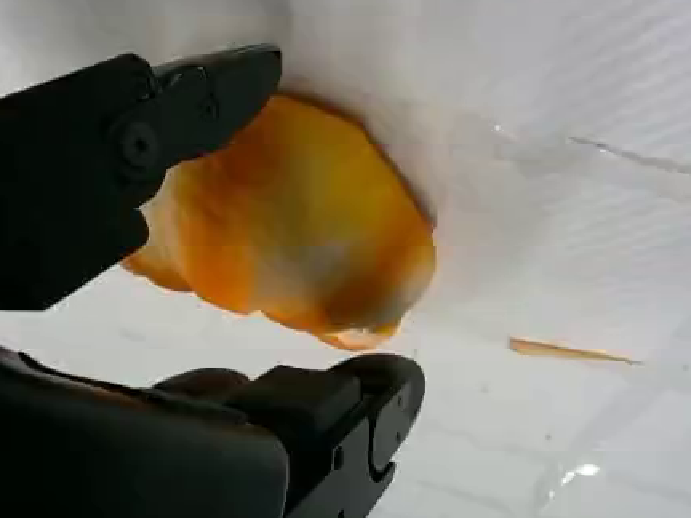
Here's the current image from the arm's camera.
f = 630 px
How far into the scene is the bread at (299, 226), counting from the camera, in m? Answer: About 0.159 m
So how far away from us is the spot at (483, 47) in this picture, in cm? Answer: About 14.1 cm
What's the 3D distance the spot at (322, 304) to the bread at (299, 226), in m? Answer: About 0.024 m
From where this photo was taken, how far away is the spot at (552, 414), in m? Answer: About 0.258 m
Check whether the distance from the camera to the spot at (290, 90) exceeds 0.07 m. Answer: Yes
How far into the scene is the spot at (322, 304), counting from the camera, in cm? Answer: About 17.0 cm
